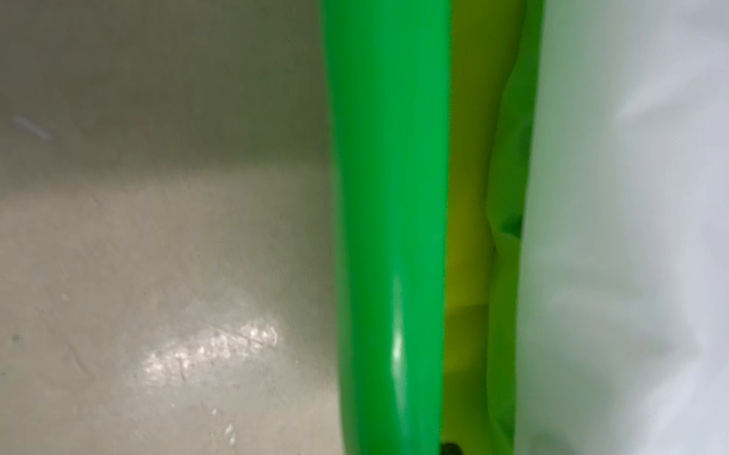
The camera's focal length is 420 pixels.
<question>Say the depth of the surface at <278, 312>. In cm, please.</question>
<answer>Close to 16.0 cm.</answer>
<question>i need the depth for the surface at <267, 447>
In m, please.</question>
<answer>Close to 0.176 m.</answer>
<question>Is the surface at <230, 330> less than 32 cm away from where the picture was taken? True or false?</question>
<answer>true</answer>
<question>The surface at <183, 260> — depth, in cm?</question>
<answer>The depth is 14.5 cm.</answer>
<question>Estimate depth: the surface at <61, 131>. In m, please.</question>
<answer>0.125 m, roughly.</answer>
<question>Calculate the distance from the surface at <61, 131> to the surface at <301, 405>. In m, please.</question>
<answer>That's roughly 0.120 m.</answer>
